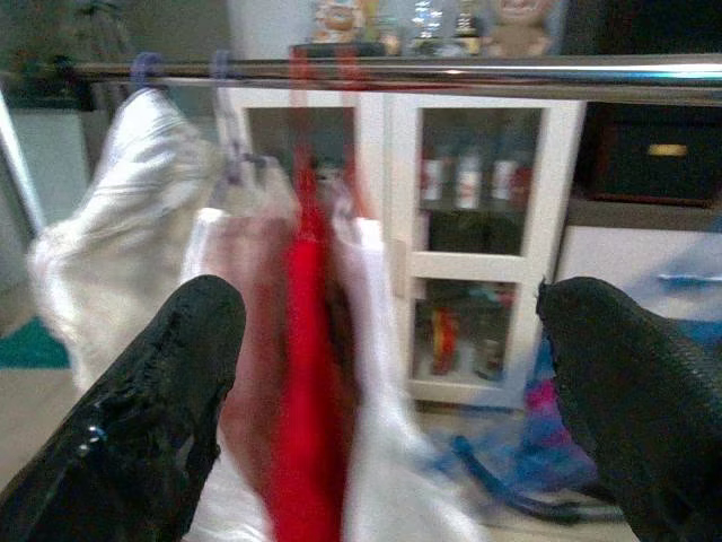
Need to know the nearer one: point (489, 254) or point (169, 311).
point (169, 311)
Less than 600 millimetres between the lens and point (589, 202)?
no
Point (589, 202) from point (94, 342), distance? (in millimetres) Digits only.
884
